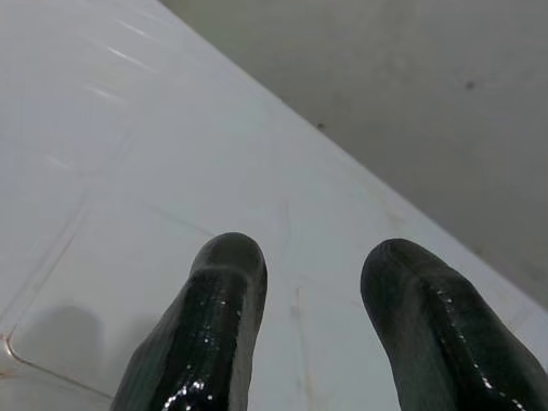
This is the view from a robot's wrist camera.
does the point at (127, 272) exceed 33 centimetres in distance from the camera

no

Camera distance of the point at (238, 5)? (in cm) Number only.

88.5

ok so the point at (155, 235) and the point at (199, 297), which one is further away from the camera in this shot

point at (155, 235)

